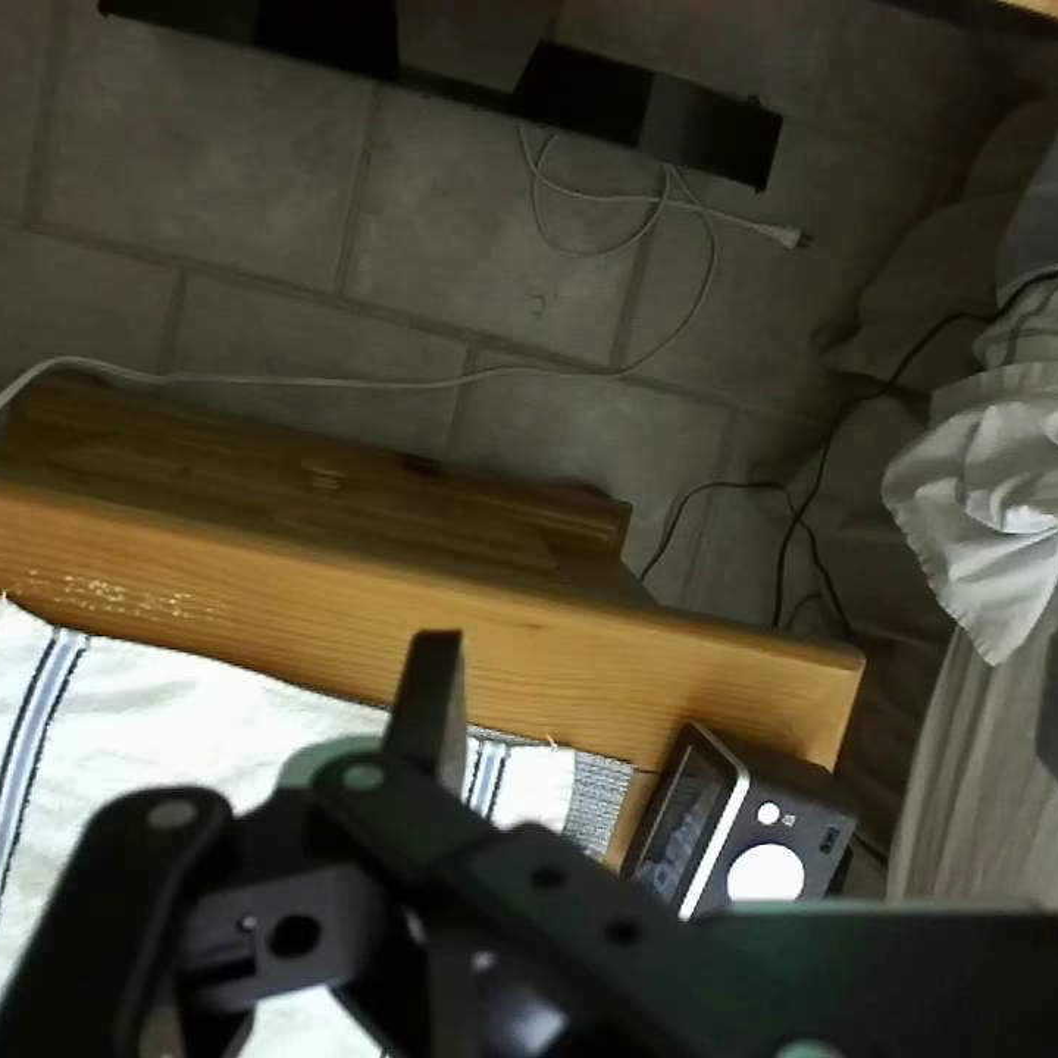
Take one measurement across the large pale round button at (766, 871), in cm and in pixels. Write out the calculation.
True size ~ 3.9 cm
Opposite edges: (727, 873), (803, 871)
Size in pixels = sqrt((803 - 727)**2 + (873 - 871)**2) = 76 px
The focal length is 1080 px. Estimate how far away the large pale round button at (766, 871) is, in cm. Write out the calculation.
Distance = focal length * true size / size in pixels = 1080 * 3.9 / 76 = 55.4 cm
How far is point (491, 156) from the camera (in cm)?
112.8
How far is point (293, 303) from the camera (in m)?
1.150
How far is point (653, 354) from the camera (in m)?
1.208
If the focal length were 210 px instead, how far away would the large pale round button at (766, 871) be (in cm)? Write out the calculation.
Distance = focal length * true size / size in pixels = 210 * 3.9 / 76 = 10.8 cm
